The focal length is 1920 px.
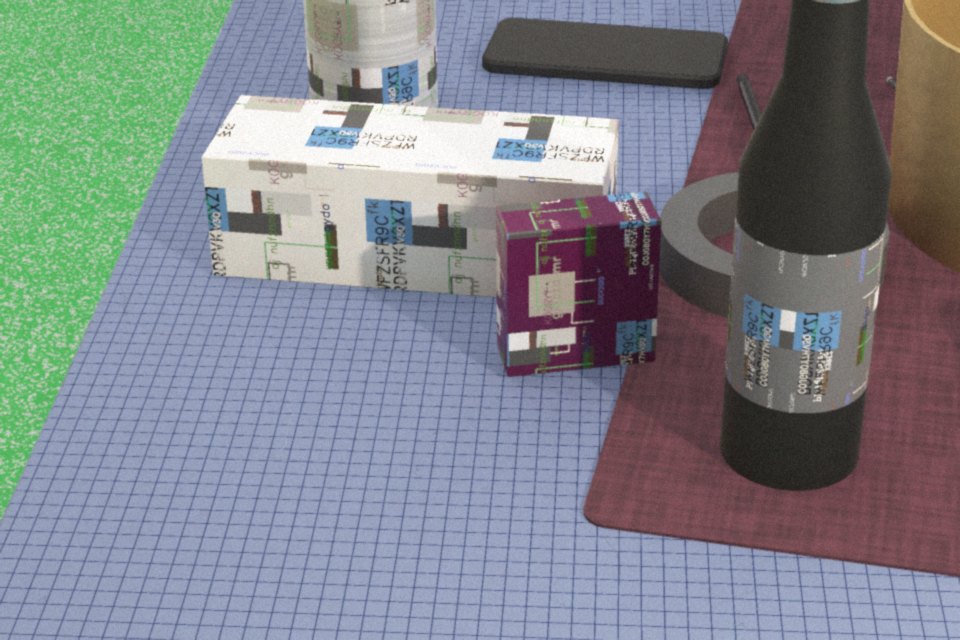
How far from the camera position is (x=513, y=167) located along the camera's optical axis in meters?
0.92

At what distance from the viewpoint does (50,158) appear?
2.56m

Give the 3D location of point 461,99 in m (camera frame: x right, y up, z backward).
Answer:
(-0.011, 0.131, -1.140)

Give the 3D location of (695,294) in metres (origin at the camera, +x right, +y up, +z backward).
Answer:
(0.105, 0.012, -0.935)

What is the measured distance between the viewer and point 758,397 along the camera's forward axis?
2.607 ft

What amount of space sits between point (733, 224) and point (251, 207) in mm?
249

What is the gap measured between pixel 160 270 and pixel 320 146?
0.357 ft

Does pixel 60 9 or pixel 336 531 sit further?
pixel 60 9

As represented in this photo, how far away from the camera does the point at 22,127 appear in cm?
263.9

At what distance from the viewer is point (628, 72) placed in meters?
1.15

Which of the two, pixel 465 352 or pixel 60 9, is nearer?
pixel 465 352

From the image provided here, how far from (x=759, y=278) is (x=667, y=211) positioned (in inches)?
8.11

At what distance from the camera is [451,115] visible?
96.9 centimetres

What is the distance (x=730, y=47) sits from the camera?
1195 mm

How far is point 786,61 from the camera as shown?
73.6 centimetres

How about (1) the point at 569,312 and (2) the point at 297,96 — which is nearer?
(1) the point at 569,312

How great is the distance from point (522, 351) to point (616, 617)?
0.17 m
